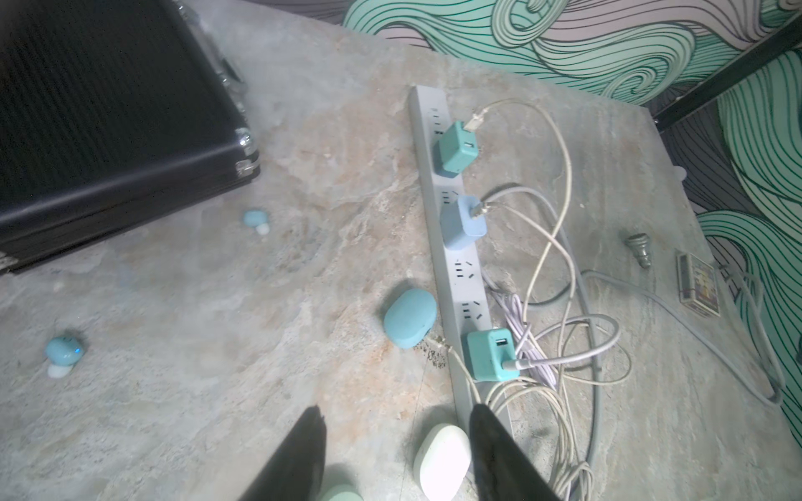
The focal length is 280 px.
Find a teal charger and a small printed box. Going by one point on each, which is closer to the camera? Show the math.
Teal charger: pixel (455, 149), depth: about 30.6 cm
Small printed box: pixel (699, 284), depth: about 46.4 cm
Comparison: 30.6 < 46.4
Answer: teal charger
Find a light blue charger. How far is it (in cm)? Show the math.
Position in the image: (462, 221)
Opposite edges: (440, 225), (484, 217)
Apparent size = sqrt((484 - 440)^2 + (225 - 217)^2) = 45 px
Physical size: about 4.7 cm
Distance from the camera = focal length * physical size / apparent size = 280 * 4.7 / 45 = 29.2 cm
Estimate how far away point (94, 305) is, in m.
0.231
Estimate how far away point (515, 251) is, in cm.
38.5
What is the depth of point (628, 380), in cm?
37.8
